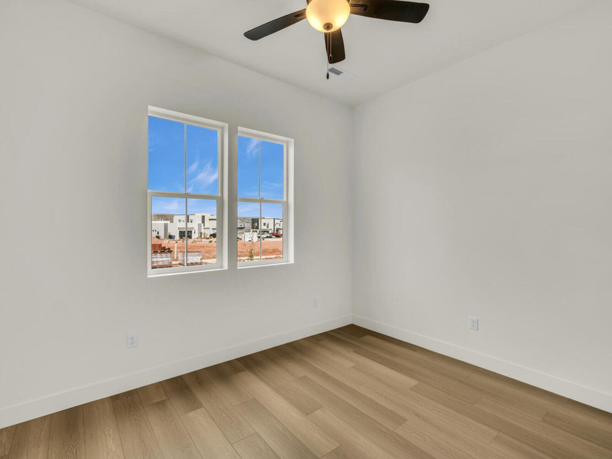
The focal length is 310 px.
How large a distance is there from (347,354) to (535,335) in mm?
1647

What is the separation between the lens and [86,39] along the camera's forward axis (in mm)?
2260

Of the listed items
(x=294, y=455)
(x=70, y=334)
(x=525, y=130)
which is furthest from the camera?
(x=525, y=130)

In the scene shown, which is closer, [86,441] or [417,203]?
[86,441]

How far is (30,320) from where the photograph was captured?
2.06m

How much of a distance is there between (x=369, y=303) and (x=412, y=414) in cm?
181

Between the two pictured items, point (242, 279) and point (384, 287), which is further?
point (384, 287)

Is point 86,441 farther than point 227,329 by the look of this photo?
No

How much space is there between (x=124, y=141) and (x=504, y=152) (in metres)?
3.22

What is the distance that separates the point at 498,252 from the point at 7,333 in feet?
12.5

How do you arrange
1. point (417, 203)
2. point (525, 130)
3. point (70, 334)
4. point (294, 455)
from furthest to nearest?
point (417, 203), point (525, 130), point (70, 334), point (294, 455)

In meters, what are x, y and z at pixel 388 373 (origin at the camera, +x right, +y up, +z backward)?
(0.74, -1.30, -2.76)

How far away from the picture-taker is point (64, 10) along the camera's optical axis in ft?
7.13

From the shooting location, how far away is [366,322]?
3.97m

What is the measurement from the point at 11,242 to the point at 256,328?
210 centimetres

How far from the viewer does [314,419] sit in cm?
211

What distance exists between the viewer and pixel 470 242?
117 inches

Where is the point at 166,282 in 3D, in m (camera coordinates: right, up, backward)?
(-1.19, -0.46, -2.62)

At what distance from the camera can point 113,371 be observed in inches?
92.8

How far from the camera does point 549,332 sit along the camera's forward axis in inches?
98.4

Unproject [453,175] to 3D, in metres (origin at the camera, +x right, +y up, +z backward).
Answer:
(1.48, 0.54, -3.11)

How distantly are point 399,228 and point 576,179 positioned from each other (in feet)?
5.29

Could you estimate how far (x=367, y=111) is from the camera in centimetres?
397
